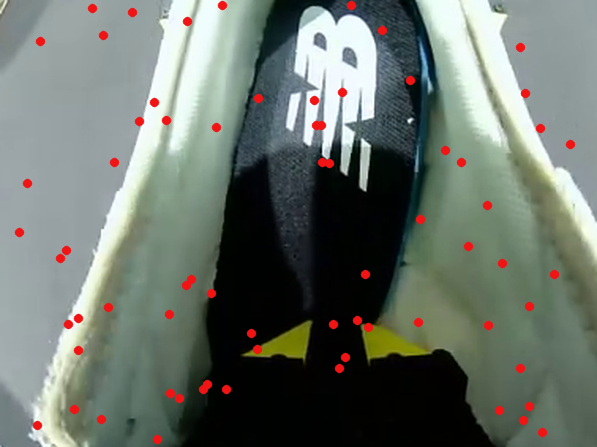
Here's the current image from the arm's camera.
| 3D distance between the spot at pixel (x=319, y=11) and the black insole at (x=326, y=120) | 4.1 centimetres |
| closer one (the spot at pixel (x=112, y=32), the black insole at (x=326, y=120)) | the black insole at (x=326, y=120) |
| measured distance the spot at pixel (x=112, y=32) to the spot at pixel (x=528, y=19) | 25.0 centimetres |
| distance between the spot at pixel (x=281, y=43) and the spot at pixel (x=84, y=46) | 16.9 centimetres |
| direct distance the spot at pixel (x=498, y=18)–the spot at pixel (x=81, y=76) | 23.2 centimetres |
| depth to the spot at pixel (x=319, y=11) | 10.2 centimetres |
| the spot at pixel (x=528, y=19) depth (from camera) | 12.2 centimetres |
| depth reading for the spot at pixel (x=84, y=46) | 17.4 centimetres |
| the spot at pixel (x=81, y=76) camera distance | 17.1 centimetres |
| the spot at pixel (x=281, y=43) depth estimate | 10.7 centimetres |
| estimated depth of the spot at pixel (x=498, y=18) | 8.3 centimetres |
